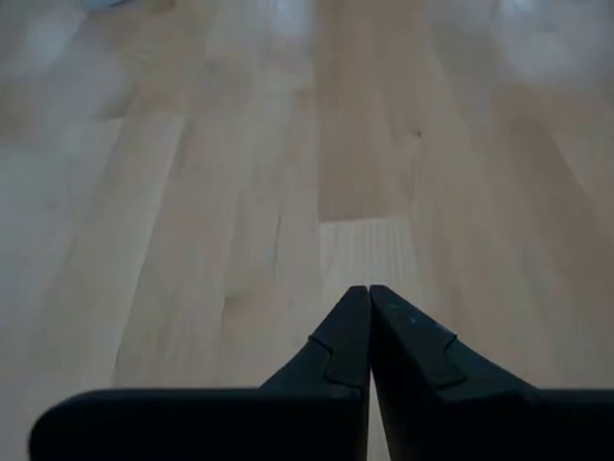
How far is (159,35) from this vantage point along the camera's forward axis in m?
0.354

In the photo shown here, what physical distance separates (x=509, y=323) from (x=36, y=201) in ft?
0.834

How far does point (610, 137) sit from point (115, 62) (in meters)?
0.347

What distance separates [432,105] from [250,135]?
0.113 meters

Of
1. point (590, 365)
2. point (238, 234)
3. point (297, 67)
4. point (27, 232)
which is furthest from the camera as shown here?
point (297, 67)

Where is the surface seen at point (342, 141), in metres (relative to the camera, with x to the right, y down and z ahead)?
(0.021, -0.051, 0.240)

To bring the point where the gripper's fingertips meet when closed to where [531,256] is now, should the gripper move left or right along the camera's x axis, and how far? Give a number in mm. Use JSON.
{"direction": "right", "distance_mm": 82}

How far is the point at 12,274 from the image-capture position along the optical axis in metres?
0.212

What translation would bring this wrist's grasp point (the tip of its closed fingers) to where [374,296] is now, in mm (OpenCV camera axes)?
(-1, -4, -12)

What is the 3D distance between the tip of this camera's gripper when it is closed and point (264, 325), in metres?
0.077

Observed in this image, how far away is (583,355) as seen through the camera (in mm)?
148

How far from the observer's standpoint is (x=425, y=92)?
258mm

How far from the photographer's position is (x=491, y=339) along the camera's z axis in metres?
0.156

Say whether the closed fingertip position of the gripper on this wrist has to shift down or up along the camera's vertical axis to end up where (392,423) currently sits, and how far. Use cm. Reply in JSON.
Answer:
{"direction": "down", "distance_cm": 1.9}

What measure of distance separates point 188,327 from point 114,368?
0.033 metres

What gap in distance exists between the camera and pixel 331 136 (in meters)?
0.244

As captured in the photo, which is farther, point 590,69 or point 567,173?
point 590,69

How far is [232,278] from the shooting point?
7.55 inches

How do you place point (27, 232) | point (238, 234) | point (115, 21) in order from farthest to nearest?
point (115, 21), point (27, 232), point (238, 234)

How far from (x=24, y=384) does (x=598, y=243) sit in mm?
249

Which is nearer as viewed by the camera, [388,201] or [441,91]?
[388,201]

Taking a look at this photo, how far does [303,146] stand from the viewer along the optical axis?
0.242 metres

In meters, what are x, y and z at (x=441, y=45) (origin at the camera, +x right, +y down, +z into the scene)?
(0.096, -0.131, 0.289)

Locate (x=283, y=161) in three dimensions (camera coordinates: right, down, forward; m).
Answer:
(-0.013, -0.038, 0.236)

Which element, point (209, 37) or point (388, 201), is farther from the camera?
point (209, 37)

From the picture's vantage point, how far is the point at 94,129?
0.922 ft

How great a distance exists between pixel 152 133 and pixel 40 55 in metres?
0.177
